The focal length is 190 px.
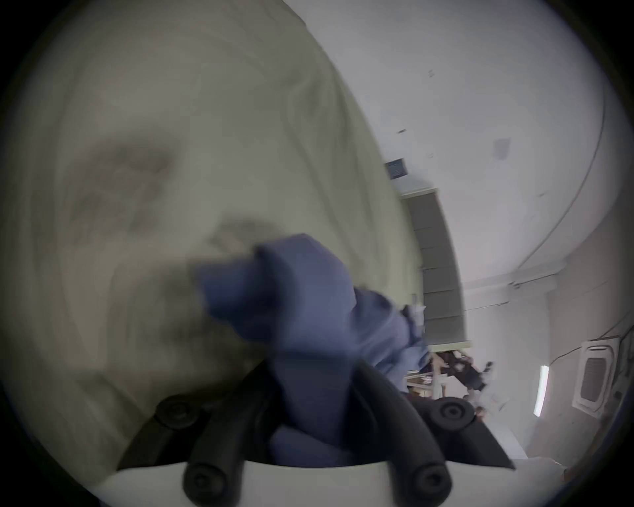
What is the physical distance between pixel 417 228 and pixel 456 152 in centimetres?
65.1

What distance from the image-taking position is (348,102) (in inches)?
18.48

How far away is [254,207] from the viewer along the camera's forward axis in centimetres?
12.0

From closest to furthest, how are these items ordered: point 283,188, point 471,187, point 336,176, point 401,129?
point 283,188 → point 336,176 → point 401,129 → point 471,187

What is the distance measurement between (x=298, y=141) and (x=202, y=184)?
0.128 m

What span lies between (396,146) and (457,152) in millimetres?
483

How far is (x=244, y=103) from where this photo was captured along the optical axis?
0.117 meters

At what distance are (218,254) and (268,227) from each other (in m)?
0.045

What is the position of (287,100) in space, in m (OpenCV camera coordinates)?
(-0.035, -0.180, 0.170)

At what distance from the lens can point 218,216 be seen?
0.096 m

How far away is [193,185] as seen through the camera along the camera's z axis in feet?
0.273

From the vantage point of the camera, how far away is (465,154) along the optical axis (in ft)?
3.104

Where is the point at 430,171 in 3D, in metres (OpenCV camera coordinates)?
(0.862, -0.630, 1.171)

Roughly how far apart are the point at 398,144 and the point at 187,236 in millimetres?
1319

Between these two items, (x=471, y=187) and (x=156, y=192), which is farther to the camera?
(x=471, y=187)

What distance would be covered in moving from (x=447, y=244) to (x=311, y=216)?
1265mm

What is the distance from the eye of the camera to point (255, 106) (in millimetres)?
128

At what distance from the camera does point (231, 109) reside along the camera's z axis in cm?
10.6

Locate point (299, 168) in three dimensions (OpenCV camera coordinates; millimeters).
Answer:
(-18, -84, 172)

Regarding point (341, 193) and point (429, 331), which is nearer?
point (341, 193)

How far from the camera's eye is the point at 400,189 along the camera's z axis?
4.584 feet

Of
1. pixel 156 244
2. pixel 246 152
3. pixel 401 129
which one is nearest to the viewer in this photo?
pixel 156 244
